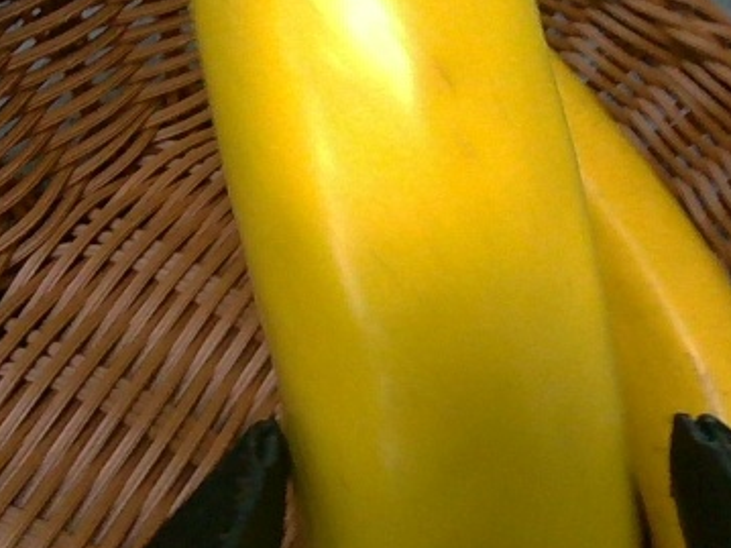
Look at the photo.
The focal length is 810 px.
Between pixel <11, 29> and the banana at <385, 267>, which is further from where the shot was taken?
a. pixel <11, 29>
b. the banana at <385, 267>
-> a
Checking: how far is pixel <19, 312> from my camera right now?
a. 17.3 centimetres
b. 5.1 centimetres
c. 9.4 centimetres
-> a
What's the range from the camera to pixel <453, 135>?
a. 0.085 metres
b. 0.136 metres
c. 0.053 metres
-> a
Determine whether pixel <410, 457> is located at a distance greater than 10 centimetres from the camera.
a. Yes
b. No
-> b
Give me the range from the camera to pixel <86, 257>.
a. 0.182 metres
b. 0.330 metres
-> a
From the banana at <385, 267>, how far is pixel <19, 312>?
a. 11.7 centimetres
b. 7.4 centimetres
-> a
